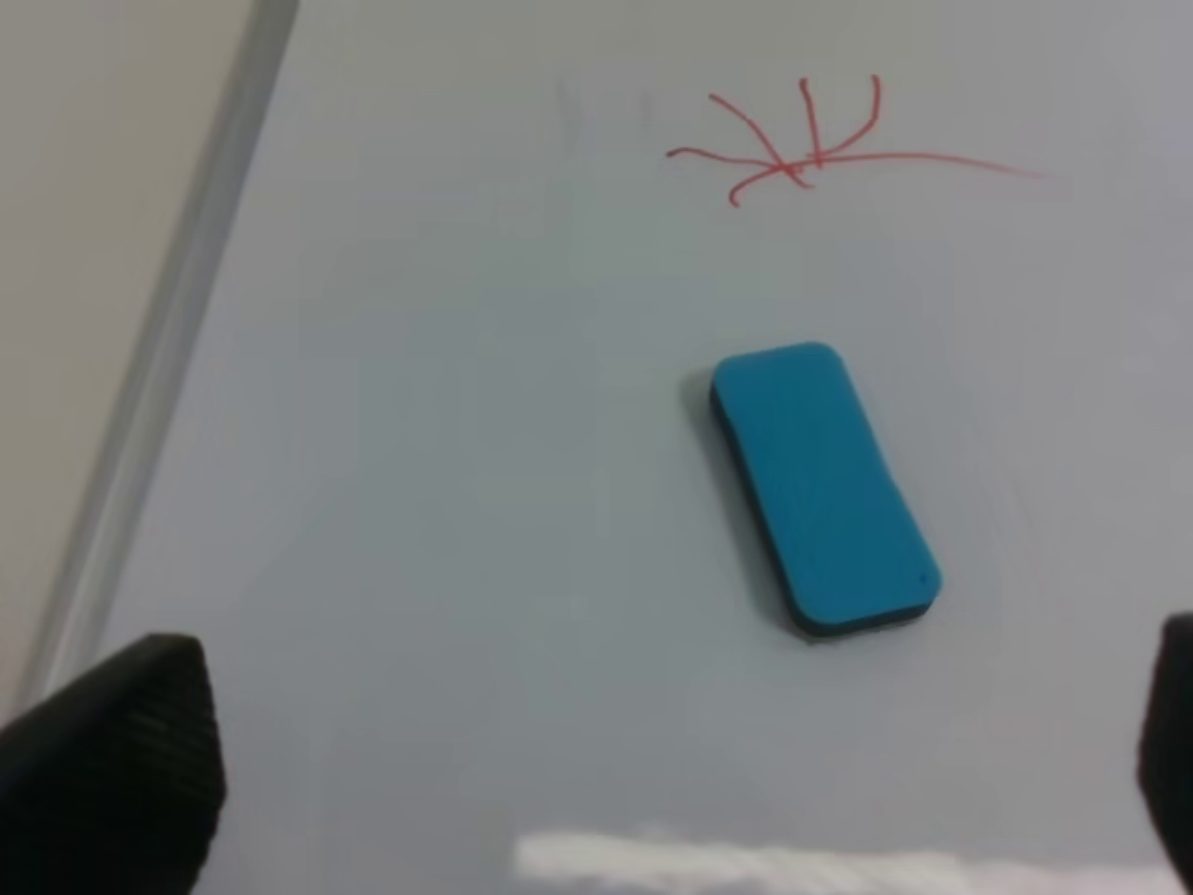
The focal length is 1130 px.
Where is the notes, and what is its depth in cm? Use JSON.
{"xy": [815, 161], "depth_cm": 46.3}
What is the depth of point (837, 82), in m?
0.485
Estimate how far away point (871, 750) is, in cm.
34.7
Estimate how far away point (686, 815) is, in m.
0.338
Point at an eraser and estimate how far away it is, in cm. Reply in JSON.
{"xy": [821, 485], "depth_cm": 37.8}
